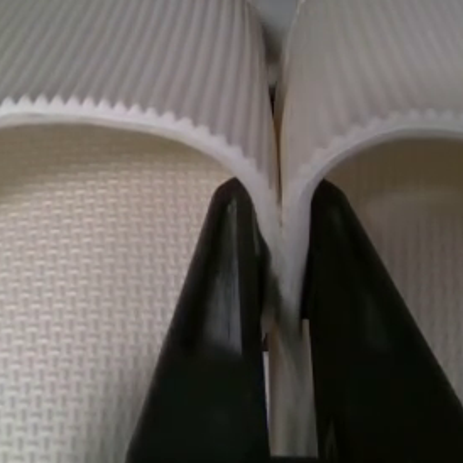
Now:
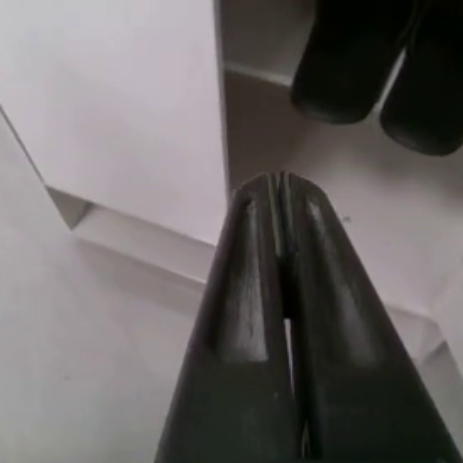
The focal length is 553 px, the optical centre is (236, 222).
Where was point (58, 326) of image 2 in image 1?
out of view
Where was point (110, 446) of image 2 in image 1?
out of view
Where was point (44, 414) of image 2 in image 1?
out of view
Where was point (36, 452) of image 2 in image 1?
out of view
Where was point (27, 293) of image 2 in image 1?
out of view
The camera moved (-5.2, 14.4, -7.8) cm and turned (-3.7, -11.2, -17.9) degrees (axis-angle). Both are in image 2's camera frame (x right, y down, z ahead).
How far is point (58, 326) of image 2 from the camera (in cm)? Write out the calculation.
Same point in image 1: out of view, so can't triangulate
Depth by eye ≈ 82.0 cm
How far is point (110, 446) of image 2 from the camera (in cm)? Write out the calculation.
Same point in image 1: out of view, so can't triangulate
Depth by eye ≈ 74.9 cm
